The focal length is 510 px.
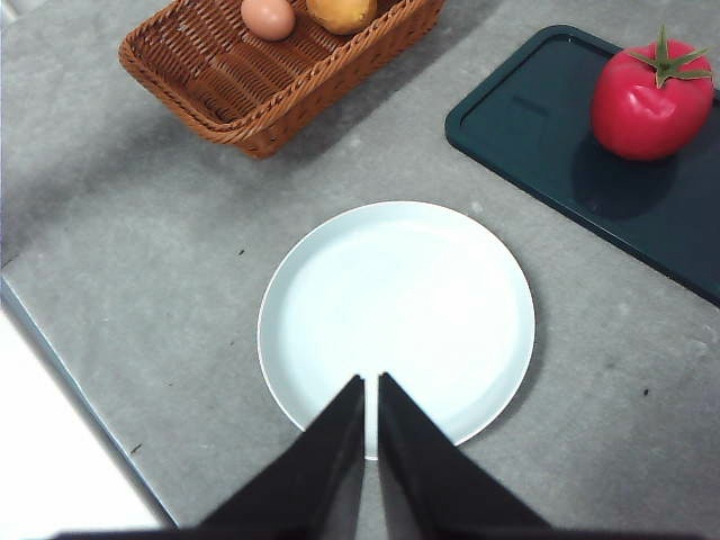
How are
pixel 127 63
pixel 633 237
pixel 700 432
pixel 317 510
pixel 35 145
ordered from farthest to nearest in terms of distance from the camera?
pixel 35 145 → pixel 127 63 → pixel 633 237 → pixel 700 432 → pixel 317 510

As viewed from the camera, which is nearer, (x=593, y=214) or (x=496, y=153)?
(x=593, y=214)

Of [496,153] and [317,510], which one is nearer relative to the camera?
[317,510]

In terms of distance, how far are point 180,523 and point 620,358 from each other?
295 mm

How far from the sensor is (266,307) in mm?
362

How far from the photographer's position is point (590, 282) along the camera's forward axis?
0.349 metres

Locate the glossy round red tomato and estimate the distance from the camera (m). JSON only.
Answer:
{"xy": [650, 101], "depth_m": 0.332}

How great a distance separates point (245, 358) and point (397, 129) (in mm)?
231

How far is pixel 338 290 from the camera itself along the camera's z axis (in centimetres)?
37.3

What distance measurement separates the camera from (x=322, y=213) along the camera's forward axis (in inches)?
16.32

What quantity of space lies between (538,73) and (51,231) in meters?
0.450

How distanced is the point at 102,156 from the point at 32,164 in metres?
0.077

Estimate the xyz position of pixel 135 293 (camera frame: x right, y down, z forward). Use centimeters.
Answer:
(-18.6, 2.0, 40.7)

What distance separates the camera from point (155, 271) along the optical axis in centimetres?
41.4

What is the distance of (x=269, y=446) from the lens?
33.3cm

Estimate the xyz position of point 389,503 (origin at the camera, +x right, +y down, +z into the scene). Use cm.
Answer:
(0.4, 4.9, 10.6)

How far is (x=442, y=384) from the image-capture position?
32.9 cm

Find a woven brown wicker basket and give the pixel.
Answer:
(281, 80)

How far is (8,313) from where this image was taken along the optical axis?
417mm

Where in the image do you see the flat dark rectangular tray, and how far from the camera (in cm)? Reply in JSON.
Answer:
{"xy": [540, 135], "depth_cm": 41.0}
